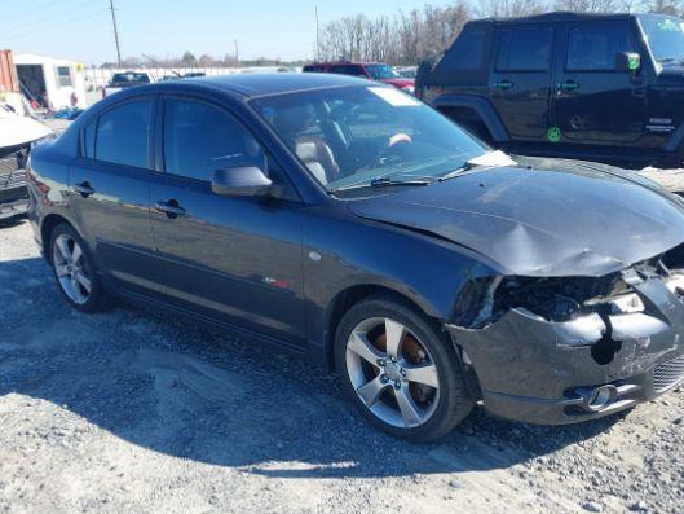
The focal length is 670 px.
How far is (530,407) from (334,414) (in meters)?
1.15

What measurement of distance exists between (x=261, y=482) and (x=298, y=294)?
0.99m

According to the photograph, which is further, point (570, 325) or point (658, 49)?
point (658, 49)

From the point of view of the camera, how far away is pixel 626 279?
301 centimetres

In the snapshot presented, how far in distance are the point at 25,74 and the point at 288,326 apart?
36167mm

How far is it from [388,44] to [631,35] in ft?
179

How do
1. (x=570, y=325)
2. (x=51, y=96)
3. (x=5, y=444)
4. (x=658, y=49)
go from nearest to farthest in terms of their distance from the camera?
(x=570, y=325) < (x=5, y=444) < (x=658, y=49) < (x=51, y=96)

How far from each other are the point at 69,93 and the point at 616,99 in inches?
1335

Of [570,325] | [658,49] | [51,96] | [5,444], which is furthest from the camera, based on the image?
[51,96]

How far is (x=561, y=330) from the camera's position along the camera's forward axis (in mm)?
2831

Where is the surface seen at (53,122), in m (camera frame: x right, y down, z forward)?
(-11.65, -5.43, 27.61)

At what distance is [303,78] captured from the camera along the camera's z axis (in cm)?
453

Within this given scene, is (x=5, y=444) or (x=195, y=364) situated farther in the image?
(x=195, y=364)

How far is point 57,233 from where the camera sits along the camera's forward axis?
5.54m

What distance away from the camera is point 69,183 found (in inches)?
202

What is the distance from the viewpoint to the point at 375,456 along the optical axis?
3272 millimetres

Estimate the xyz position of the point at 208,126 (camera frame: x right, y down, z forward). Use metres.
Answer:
(-0.81, -0.80, 4.15)

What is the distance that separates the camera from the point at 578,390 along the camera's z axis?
2.91 metres

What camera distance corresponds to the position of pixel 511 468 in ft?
10.2

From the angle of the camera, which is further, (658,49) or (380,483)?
(658,49)

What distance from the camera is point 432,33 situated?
5734cm

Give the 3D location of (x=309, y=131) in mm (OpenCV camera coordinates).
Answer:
(-187, -729, 3920)

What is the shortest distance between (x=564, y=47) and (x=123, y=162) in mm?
5757
